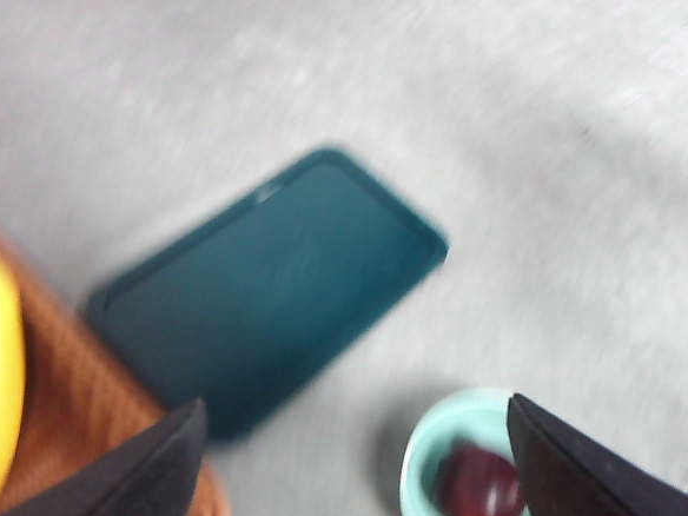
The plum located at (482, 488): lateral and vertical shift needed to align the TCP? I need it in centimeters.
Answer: 7.6 cm right / 16.7 cm down
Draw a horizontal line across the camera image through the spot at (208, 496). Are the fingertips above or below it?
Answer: above
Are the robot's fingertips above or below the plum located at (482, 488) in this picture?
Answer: above
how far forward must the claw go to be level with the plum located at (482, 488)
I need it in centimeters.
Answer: ~16.5 cm
